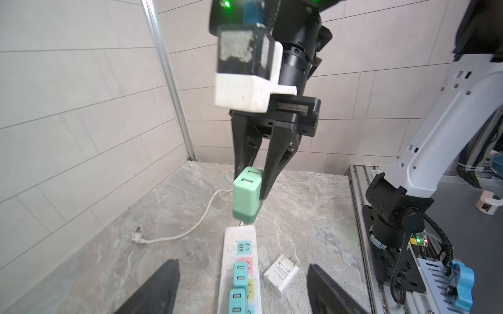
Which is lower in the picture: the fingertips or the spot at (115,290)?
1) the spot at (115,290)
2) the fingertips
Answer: 1)
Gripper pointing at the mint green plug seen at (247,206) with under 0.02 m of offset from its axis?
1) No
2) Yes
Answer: 1)
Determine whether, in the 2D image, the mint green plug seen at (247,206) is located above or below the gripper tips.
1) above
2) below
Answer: 1)
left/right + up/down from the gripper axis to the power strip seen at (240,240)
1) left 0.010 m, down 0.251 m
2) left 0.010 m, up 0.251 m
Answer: 1)
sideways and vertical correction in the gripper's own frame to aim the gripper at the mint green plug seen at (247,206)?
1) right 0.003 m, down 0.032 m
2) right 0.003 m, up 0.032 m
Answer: 1)
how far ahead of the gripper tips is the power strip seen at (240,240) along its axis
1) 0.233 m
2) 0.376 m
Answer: 1)
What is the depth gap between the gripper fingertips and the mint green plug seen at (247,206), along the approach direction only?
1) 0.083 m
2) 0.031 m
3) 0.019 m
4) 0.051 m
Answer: 1)
